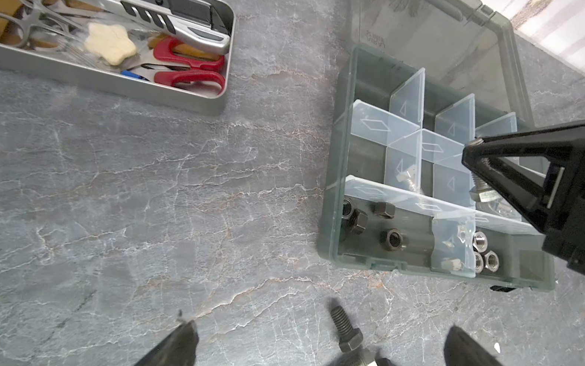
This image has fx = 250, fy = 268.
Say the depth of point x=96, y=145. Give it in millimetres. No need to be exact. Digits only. 203
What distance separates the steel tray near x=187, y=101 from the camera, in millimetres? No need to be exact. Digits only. 211
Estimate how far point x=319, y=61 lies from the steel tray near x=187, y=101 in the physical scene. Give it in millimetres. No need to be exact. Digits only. 145
